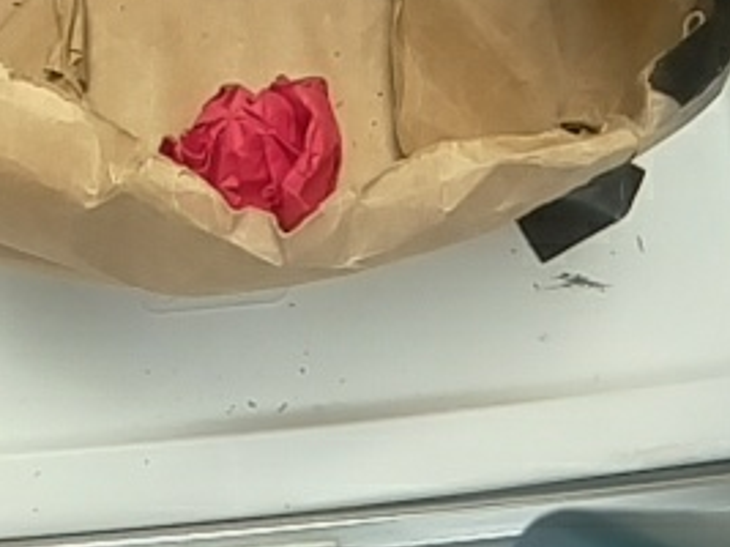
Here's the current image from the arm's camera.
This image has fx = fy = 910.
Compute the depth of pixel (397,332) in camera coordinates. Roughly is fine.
Roughly 303 mm.
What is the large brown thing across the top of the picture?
an open paper bag
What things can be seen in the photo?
brown paper bag, crumpled red wad, black pieces, white surface, dark specks
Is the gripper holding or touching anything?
No gripper fingers can be clearly seen, so nothing is seen being held or touched.
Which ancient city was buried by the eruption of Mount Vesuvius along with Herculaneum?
Pompeii
